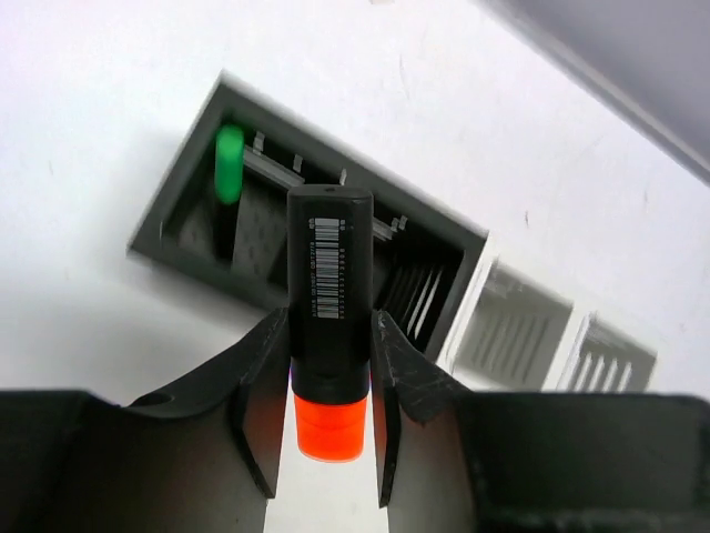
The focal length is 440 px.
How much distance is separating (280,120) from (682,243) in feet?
1.711

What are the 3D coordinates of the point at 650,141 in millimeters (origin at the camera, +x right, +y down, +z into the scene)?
(359, -152, 508)

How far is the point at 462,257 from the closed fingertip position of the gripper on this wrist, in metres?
0.157

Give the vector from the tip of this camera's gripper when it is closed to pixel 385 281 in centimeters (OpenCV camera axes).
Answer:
(3.9, -0.8, 22.6)

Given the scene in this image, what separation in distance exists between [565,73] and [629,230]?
7.52 inches

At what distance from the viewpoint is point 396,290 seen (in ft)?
1.161

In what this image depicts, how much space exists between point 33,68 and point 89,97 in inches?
1.60

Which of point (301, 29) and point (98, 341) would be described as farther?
point (301, 29)

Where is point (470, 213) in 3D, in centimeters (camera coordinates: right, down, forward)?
(12.3, -5.6, 43.2)

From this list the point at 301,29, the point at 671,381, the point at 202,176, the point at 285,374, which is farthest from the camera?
the point at 671,381

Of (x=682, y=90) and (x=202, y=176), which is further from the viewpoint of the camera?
(x=682, y=90)

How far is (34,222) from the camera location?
1.056 feet

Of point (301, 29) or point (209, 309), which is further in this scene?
point (301, 29)

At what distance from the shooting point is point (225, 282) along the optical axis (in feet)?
0.796

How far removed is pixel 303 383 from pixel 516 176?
38.3cm

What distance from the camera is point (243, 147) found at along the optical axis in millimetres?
259

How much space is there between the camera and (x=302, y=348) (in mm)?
140

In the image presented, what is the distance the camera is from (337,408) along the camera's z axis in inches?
5.85

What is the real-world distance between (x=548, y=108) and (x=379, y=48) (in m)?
0.197

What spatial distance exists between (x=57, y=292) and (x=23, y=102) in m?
0.143

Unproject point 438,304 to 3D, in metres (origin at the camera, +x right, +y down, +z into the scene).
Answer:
(0.061, 0.023, 0.291)

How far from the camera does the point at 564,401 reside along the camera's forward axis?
3.4cm

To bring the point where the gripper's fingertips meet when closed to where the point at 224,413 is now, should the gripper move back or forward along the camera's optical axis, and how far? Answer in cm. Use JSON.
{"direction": "back", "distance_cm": 8.0}

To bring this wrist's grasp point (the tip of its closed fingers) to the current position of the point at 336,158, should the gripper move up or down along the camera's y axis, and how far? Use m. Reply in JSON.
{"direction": "up", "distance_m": 0.083}

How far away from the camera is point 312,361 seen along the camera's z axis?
0.142m

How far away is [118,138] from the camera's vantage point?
1.114ft

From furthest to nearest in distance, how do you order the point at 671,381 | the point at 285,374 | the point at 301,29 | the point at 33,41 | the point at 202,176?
1. the point at 671,381
2. the point at 301,29
3. the point at 33,41
4. the point at 202,176
5. the point at 285,374
